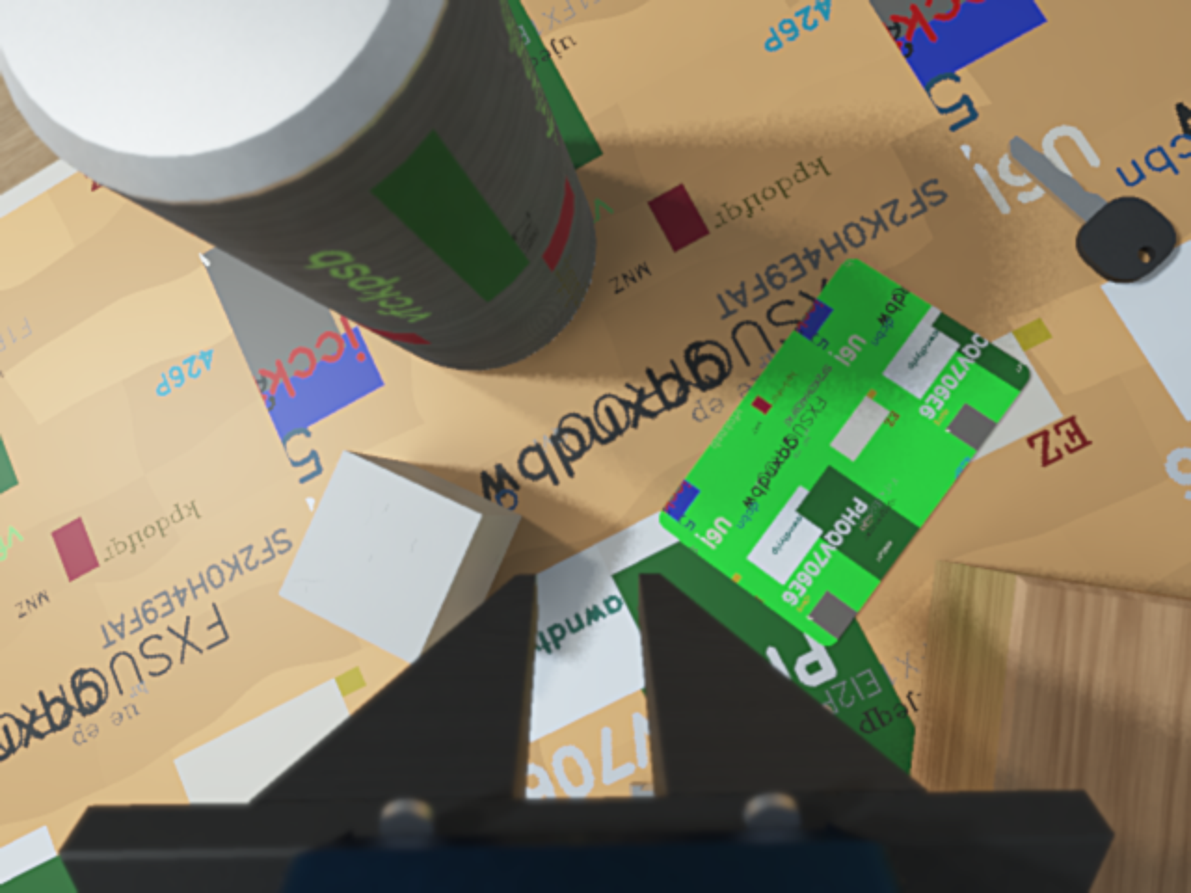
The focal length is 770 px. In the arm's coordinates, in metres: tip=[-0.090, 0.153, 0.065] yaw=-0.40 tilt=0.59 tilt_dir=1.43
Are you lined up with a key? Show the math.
Key: at (1102, 220)
Going straight down, the gripper lands at: (639, 562)
Gap right in the image ≈ 0.116 m
Gap up in the image ≈ 0.084 m
Image right, in the arm's axes = (cos(yaw), sin(yaw)) = (cos(-0.40), sin(-0.40)) = (0.921, -0.389)
Image up, in the arm's axes = (-sin(yaw), cos(yaw)) = (0.389, 0.921)
Move = gap right × image right + gap up × image up = 0.116 × (0.921, -0.389) + 0.084 × (0.389, 0.921) = (0.140, 0.032) m
Goal = tip + move = (-0.090, 0.153) + (0.140, 0.032) = (0.050, 0.185) m
Length of the move = √(0.140² + 0.032²) = 0.144 m
Lined up (within 0.02 m)? 0.144 ≥ 0.02, so no
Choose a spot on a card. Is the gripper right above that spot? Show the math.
Card: at (842, 449)
Going straight down, the gripper lands at: (639, 562)
Gap right in the image ≈ 0.052 m
Gap up in the image ≈ 0.029 m
Image right, in the arm's axes = (cos(yaw), sin(yaw)) = (cos(-0.40), sin(-0.40)) = (0.921, -0.389)
Image up, in the arm's axes = (-sin(yaw), cos(yaw)) = (0.389, 0.921)
Move = gap right × image right + gap up × image up = 0.052 × (0.921, -0.389) + 0.029 × (0.389, 0.921) = (0.059, 0.006) m
Goal = tip + move = (-0.090, 0.153) + (0.059, 0.006) = (-0.031, 0.159) m
Length of the move = √(0.059² + 0.006²) = 0.059 m
Lined up (within 0.02 m)? 0.059 ≥ 0.02, so no
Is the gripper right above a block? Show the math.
Block: at (397, 553)
Going straight down, the gripper lands at: (639, 562)
Gap right in the image ≈ -0.050 m
Gap up in the image ≈ 0.004 m
Image right, in the arm's axes = (cos(yaw), sin(yaw)) = (cos(-0.40), sin(-0.40)) = (0.921, -0.389)
Image up, in the arm's axes = (-sin(yaw), cos(yaw)) = (0.389, 0.921)
Move = gap right × image right + gap up × image up = -0.050 × (0.921, -0.389) + 0.004 × (0.389, 0.921) = (-0.044, 0.023) m
Goal = tip + move = (-0.090, 0.153) + (-0.044, 0.023) = (-0.134, 0.176) m
Length of the move = √((-0.044)² + 0.023²) = 0.050 m
Lined up (within 0.02 m)? 0.050 ≥ 0.02, so no
